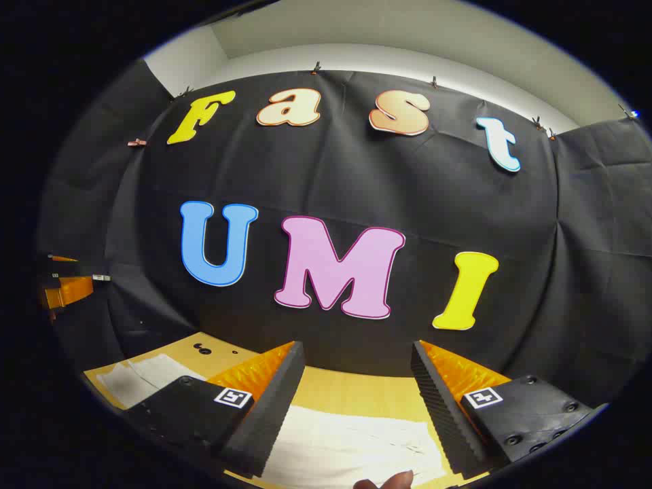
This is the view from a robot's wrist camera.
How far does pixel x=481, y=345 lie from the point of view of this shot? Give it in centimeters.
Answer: 56.2 centimeters
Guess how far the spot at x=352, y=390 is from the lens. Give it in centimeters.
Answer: 57.7 centimeters
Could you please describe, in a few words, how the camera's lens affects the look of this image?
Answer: Curved fisheye distortion with dark corners
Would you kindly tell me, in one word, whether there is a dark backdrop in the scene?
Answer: Yes
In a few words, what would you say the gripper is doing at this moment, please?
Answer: Held open, not grasping anything
